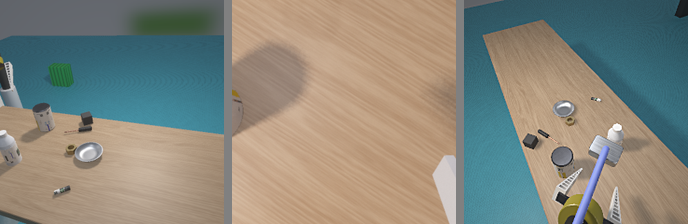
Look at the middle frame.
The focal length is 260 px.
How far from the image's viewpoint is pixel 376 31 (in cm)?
30.6

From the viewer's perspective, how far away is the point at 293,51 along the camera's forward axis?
0.990 ft

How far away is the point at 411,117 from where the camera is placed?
30.1 cm

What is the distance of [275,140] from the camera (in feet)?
0.965

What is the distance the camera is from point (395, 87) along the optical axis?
302 mm

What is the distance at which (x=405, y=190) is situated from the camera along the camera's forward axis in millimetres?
295

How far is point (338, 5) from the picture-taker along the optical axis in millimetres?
307

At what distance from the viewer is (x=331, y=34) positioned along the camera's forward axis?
0.999 ft
